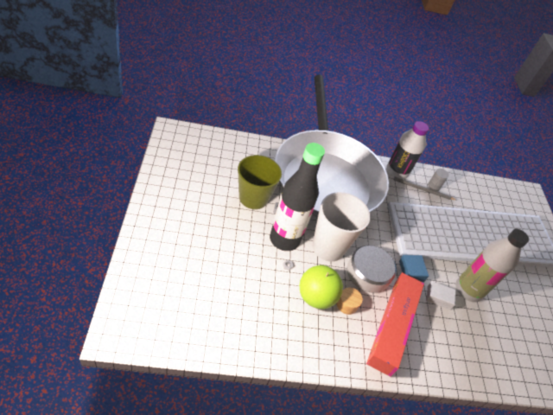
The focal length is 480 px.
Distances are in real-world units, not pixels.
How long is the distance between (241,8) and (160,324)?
224.6 centimetres

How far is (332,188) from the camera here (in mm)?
1014

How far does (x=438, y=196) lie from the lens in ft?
3.492

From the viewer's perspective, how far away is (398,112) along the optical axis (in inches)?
89.96

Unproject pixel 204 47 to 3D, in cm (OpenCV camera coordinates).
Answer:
(-34.4, -76.5, 232.2)

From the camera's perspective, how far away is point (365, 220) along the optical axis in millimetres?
841

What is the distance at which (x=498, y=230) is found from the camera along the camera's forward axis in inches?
39.68

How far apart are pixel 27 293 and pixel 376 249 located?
1033 millimetres

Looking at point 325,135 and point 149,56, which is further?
point 149,56

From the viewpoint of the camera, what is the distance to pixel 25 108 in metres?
1.845

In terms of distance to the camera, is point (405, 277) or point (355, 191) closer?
point (405, 277)

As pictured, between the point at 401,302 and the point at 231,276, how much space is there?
0.295 meters

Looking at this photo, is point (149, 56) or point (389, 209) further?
point (149, 56)

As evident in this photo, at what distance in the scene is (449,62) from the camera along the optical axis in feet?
8.796

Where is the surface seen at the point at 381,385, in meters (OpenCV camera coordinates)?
(0.166, 0.281, 0.762)

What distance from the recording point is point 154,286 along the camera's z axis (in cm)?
79.8

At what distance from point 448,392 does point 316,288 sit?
27.0 cm

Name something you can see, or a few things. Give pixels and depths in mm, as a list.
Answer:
- pan (338, 162): 1068 mm
- pencil (423, 188): 1062 mm
- bottle (492, 266): 821 mm
- keyboard (467, 233): 984 mm
